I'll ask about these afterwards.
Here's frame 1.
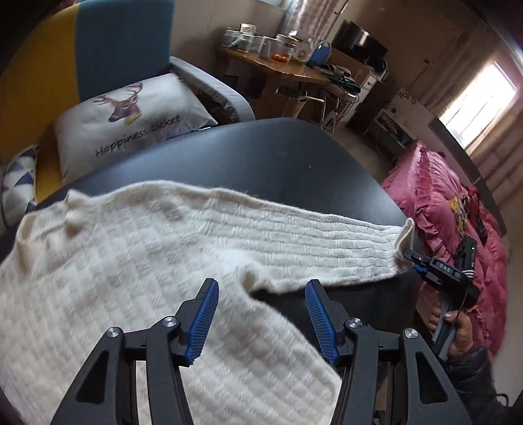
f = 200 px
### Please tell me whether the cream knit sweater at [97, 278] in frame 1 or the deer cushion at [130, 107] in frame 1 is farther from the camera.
The deer cushion

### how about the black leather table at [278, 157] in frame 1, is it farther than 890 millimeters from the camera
No

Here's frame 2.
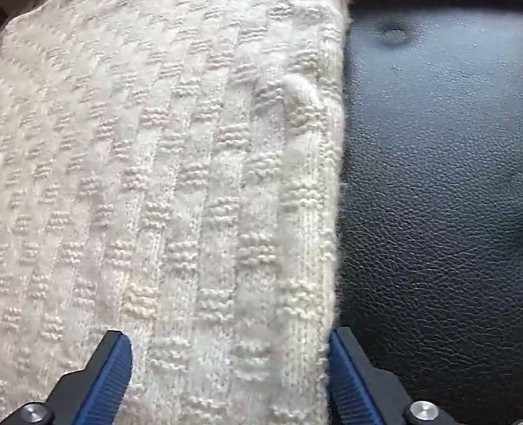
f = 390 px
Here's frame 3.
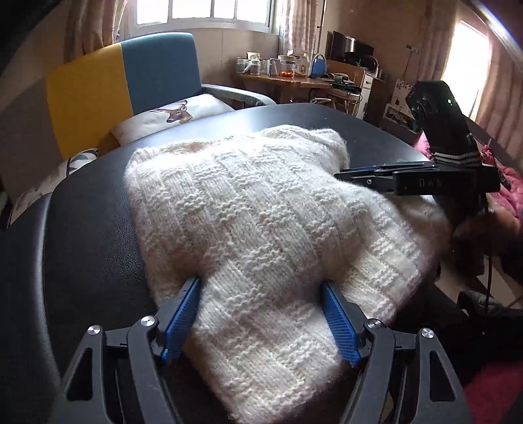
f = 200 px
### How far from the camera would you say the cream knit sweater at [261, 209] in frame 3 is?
Approx. 118 millimeters

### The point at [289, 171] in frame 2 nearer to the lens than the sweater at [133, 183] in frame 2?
Yes

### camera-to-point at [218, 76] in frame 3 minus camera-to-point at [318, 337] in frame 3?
Approx. 958 millimeters

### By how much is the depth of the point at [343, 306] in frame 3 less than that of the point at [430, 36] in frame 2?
92 millimeters

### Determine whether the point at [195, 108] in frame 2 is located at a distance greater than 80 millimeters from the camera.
Yes

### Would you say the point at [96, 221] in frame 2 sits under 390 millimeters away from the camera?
Yes

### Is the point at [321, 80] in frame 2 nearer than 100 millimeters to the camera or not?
No

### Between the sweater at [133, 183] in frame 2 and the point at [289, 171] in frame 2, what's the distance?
Approx. 76 millimeters

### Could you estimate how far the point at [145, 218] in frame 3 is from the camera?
Approx. 116 millimeters

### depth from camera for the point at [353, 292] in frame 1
Approx. 283 millimeters

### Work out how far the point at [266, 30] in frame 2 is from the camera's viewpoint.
Approx. 203 millimeters

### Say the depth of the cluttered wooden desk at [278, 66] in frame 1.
Approx. 746 millimeters

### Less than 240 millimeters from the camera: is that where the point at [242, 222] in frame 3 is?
Yes

